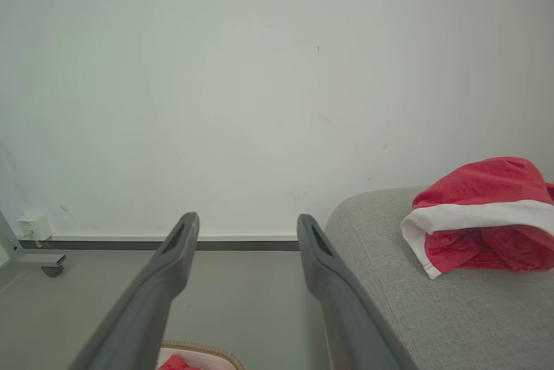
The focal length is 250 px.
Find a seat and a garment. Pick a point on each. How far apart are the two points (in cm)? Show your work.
Seat: pixel (436, 318), depth ≈ 23.9 cm
Garment: pixel (488, 220), depth ≈ 22.4 cm
Gap across the image ≈ 10.4 cm
Depth gap = 23.9 - 22.4 = 1.5 cm
Distance = √(gap across the image² + depth gap²) = √(10.4² + 1.5²) = 10.5 cm
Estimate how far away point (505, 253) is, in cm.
24.7
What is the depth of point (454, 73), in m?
0.557
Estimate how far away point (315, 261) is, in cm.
8.5
